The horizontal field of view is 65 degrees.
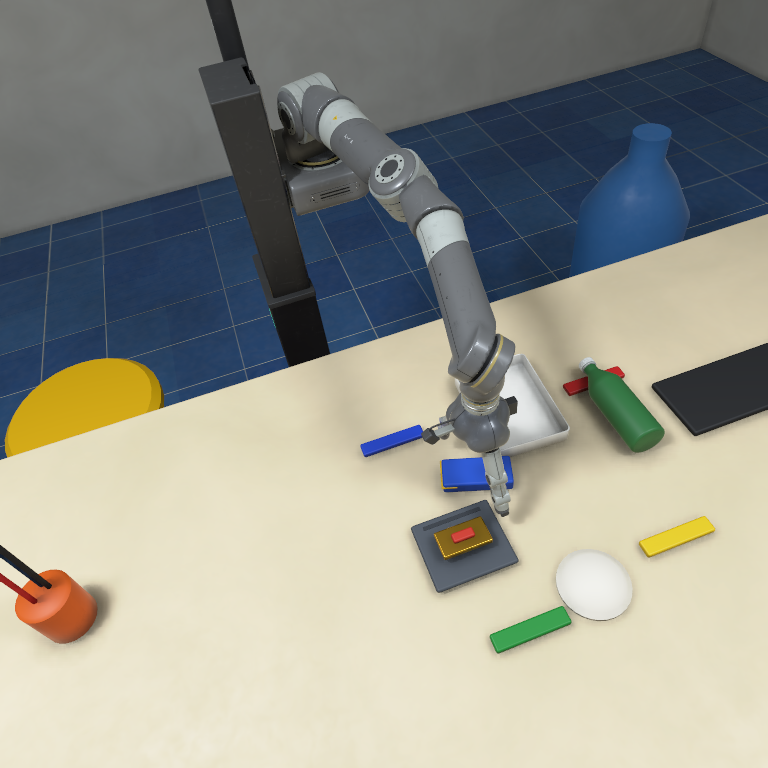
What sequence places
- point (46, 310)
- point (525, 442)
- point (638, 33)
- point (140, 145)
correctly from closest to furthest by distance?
1. point (525, 442)
2. point (46, 310)
3. point (140, 145)
4. point (638, 33)

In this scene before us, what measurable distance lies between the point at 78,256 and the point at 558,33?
323.6 centimetres

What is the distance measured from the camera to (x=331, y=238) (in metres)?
3.25

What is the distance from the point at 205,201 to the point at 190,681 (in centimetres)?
319.1

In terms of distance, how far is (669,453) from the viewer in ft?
3.75

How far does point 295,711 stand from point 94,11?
11.120 ft

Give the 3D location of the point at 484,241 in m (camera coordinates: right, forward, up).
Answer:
(0.512, 3.089, 0.726)

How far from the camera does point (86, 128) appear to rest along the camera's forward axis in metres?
3.35

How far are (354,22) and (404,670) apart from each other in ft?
11.53

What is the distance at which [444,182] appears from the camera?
348.9 centimetres

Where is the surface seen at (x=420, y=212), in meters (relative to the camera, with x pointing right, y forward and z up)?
(0.060, 0.994, 0.281)

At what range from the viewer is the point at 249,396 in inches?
53.20

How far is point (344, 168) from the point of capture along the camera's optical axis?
134.9cm

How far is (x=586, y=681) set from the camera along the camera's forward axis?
0.90 m

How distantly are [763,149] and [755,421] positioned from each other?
115.49 inches

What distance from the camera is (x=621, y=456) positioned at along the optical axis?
3.767 feet

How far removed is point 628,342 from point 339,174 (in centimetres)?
73.8

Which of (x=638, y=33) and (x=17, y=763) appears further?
(x=638, y=33)

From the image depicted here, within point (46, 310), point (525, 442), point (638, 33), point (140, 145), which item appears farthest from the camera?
point (638, 33)

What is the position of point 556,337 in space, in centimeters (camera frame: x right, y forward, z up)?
(38.9, 136.8, 10.5)

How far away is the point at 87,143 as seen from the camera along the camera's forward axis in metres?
3.41

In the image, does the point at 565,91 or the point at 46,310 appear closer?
the point at 46,310

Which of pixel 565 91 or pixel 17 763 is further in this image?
pixel 565 91
